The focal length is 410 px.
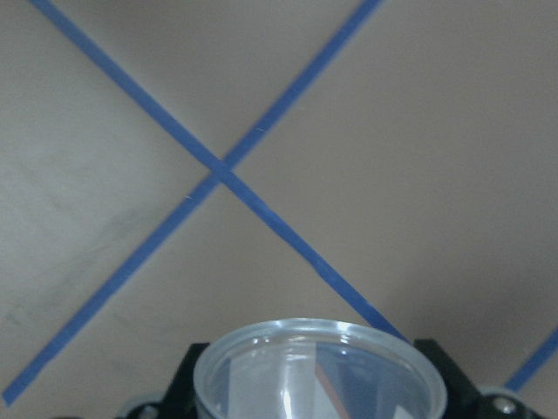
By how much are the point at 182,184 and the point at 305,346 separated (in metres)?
0.159

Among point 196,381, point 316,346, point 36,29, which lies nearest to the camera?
point 196,381

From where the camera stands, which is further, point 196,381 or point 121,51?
point 121,51

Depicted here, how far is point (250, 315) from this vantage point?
284 mm

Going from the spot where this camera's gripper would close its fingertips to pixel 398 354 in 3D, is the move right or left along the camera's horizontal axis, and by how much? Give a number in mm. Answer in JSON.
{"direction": "right", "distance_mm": 33}

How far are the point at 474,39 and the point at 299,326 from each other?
0.245 metres

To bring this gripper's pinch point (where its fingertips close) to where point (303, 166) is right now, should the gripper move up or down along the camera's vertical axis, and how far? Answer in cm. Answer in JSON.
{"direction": "up", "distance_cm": 8.9}

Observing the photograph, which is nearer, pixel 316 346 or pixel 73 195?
pixel 316 346

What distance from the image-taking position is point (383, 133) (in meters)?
0.285

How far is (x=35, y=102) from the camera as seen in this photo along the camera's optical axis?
0.278 m

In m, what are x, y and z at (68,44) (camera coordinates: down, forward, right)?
(-0.115, 0.279, -0.146)

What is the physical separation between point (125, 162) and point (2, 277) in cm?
11.6

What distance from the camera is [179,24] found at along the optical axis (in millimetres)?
281

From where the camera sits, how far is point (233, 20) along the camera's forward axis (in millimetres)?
282

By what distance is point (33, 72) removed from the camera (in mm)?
278

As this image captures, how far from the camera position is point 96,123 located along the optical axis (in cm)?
28.0

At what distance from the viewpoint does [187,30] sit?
0.281 meters

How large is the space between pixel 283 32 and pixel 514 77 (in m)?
0.168

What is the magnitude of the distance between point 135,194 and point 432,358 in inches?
8.59

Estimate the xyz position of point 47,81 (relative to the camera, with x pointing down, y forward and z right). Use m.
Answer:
(-0.089, 0.278, -0.160)

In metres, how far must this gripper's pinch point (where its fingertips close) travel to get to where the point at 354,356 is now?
0.018

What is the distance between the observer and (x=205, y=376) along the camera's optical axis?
140 millimetres

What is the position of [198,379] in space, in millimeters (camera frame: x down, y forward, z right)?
(54, 130, -26)

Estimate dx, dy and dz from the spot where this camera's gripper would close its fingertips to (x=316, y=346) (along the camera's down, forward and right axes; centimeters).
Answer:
(-0.3, 0.4, 0.2)

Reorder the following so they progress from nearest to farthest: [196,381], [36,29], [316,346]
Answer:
[196,381] < [316,346] < [36,29]

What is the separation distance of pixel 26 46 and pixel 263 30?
0.164m
